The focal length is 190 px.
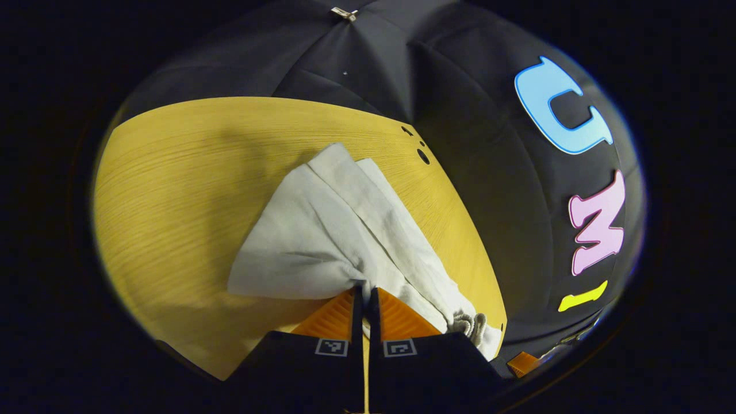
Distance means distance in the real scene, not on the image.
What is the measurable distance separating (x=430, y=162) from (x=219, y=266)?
0.536m

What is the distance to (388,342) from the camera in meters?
0.063

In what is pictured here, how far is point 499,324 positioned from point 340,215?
77.1 centimetres

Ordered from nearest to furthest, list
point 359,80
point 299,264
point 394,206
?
point 299,264, point 394,206, point 359,80

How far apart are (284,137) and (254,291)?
0.519 ft

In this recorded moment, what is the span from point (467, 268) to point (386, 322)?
0.369 m

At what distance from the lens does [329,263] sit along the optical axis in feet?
0.432

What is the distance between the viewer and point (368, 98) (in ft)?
1.681

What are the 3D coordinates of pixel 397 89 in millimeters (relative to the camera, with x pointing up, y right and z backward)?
(453, 99, -477)

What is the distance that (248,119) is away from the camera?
13.1cm

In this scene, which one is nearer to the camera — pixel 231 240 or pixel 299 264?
pixel 231 240

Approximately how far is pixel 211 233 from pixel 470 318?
301 millimetres

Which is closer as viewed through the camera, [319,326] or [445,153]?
[319,326]

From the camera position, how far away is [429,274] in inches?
7.70

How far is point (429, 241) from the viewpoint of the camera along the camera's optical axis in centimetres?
28.1

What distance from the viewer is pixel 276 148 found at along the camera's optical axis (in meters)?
0.147

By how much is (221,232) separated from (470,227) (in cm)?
61.1

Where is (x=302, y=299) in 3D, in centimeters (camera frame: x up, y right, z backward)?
(-7.1, -4.6, -11.0)

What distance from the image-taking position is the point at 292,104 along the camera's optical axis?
0.187m

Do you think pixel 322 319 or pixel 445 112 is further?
pixel 445 112

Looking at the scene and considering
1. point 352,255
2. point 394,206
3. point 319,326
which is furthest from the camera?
point 394,206

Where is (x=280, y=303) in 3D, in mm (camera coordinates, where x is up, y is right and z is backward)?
(-73, -60, -101)

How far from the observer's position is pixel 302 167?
6.07 inches
